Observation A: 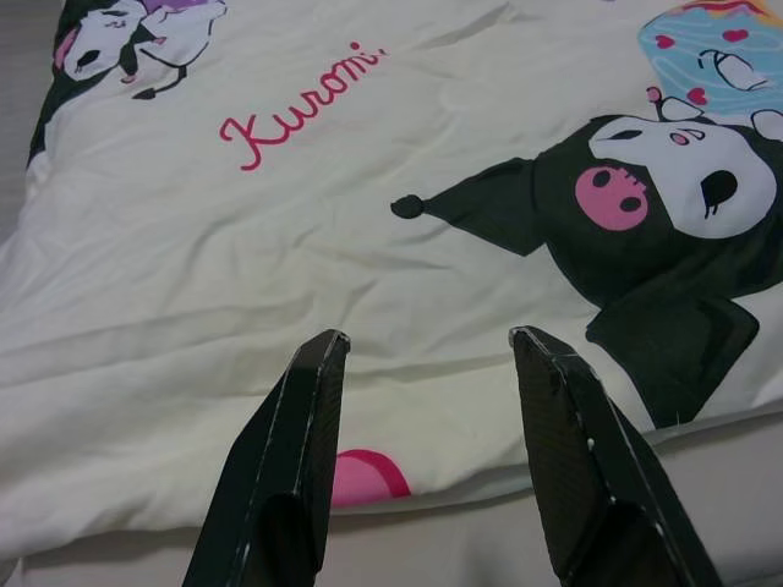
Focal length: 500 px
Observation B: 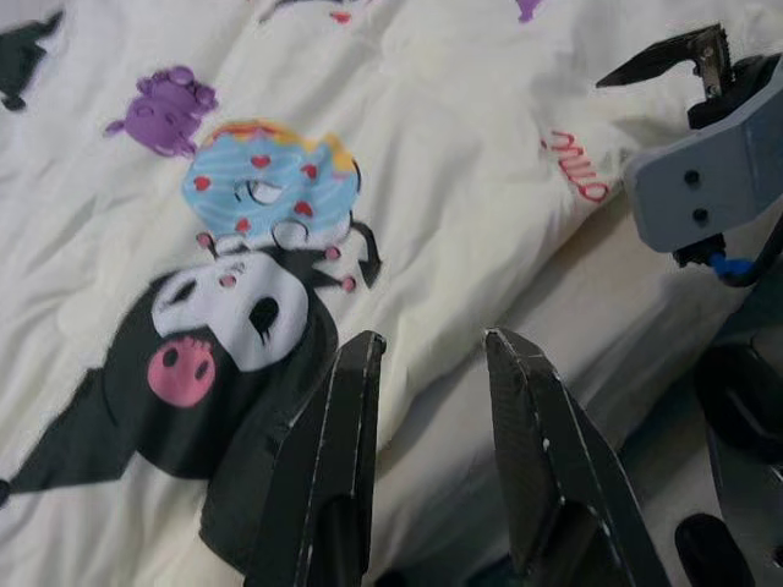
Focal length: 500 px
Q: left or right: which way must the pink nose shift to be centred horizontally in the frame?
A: Right
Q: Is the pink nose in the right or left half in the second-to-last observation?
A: Right
